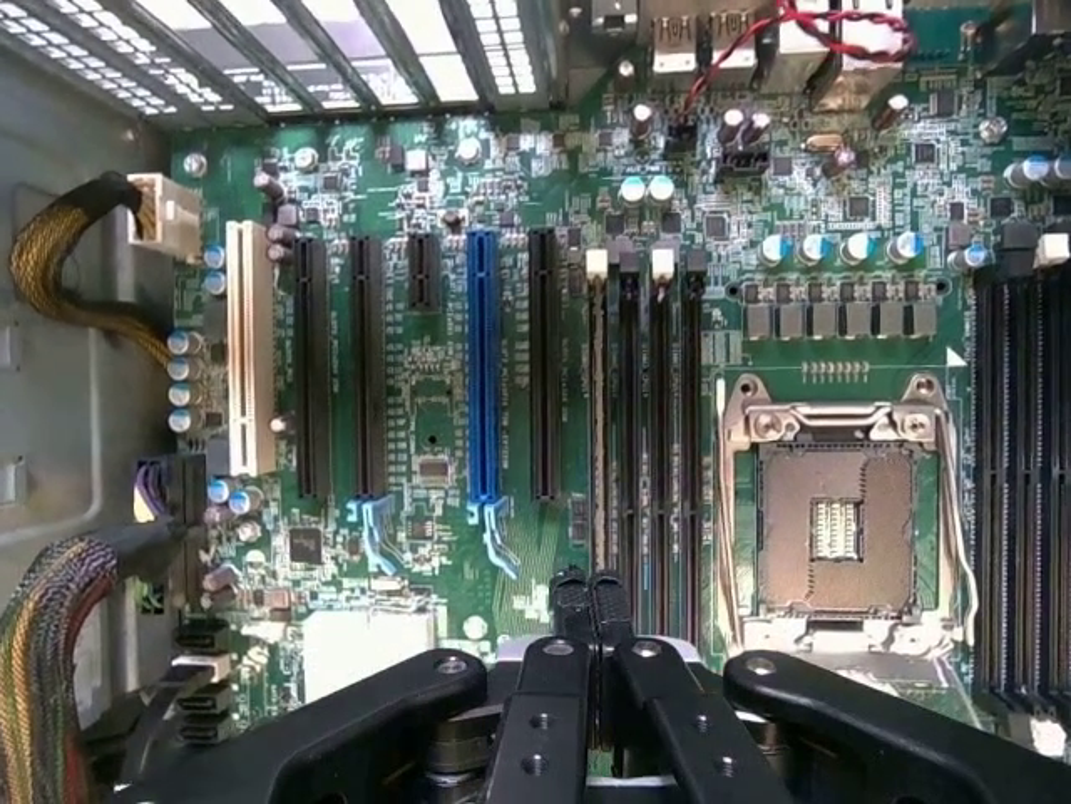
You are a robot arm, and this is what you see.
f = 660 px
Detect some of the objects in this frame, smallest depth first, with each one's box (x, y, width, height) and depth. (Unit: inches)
cylindrical capacitor: [872, 94, 38, 38], 7.9 in
cylindrical capacitor: [1004, 156, 45, 33], 7.9 in
cylindrical capacitor: [947, 245, 44, 28], 8.0 in
cylindrical capacitor: [822, 146, 35, 33], 8.0 in
cylindrical capacitor: [885, 231, 39, 34], 8.1 in
cylindrical capacitor: [740, 112, 31, 34], 8.1 in
cylindrical capacitor: [716, 109, 29, 37], 8.1 in
cylindrical capacitor: [840, 233, 35, 33], 8.1 in
cylindrical capacitor: [797, 234, 33, 32], 8.2 in
cylindrical capacitor: [629, 104, 25, 38], 8.2 in
cylindrical capacitor: [758, 234, 34, 34], 8.2 in
cylindrical capacitor: [619, 176, 27, 30], 8.4 in
black PCIe slot: [529, 228, 32, 273], 8.5 in
black RAM slot: [407, 233, 35, 79], 8.6 in
white PCI slot: [226, 221, 50, 255], 8.6 in
cylindrical capacitor: [253, 173, 31, 30], 8.7 in
black PCIe slot: [350, 236, 37, 263], 8.8 in
cylindrical capacitor: [202, 270, 26, 26], 9.0 in
cylindrical capacitor: [228, 487, 36, 29], 9.0 in
black RAM slot: [293, 238, 38, 263], 9.0 in

